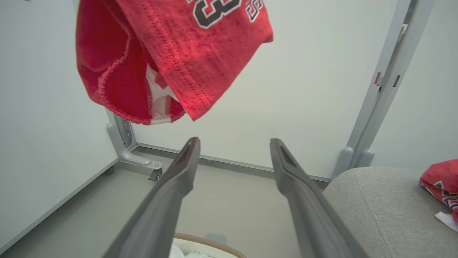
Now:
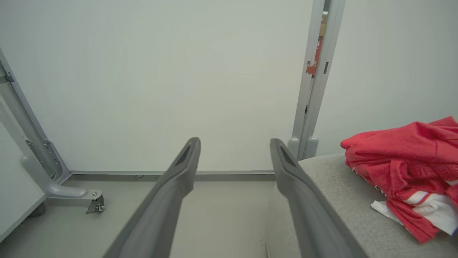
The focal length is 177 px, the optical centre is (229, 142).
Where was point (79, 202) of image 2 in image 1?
[143, 170]
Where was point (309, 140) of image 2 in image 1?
[364, 152]
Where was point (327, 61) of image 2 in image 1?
[398, 75]
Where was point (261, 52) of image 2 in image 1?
[332, 59]
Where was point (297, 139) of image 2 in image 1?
[351, 150]
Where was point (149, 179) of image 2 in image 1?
[199, 163]
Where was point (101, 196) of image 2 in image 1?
[161, 168]
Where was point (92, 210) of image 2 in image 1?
[153, 178]
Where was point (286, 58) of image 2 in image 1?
[356, 67]
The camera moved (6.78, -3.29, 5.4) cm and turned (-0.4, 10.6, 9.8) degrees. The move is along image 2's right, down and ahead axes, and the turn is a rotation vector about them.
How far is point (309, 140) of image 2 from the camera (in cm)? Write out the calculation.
Same point in image 1: (364, 152)
Lens distortion: small
Without the rotation = (364, 152) rotated by (0.4, -10.6, -9.8) degrees = (318, 132)
Disparity in x = 318 - 309 = 9 px, too small to triangulate
Depth: about 64.1 cm
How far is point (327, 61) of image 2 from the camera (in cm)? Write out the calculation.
Same point in image 1: (398, 75)
Lens distortion: too large to triangulate
Depth: about 53.3 cm
